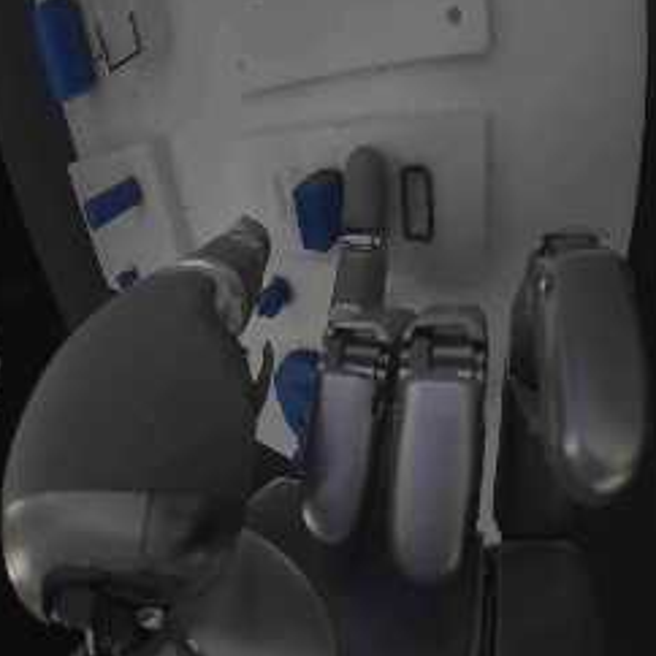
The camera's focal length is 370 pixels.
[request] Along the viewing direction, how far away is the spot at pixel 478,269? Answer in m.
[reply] Roughly 0.131 m from the viewpoint.
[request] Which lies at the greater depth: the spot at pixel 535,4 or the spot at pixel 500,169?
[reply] The more distant is the spot at pixel 500,169.
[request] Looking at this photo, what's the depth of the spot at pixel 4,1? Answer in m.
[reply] About 0.214 m.
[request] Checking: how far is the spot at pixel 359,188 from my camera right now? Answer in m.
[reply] About 0.121 m.
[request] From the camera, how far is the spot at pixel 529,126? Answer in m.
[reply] Estimated at 0.104 m.
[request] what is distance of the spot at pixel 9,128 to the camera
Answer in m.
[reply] It's about 0.313 m away.
